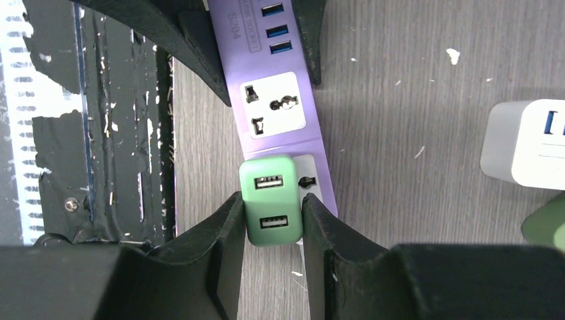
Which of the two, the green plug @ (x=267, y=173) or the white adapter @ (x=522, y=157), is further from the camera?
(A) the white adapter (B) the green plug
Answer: A
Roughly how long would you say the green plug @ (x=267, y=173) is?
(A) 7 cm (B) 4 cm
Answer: B
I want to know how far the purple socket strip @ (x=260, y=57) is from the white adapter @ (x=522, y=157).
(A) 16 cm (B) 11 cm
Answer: A
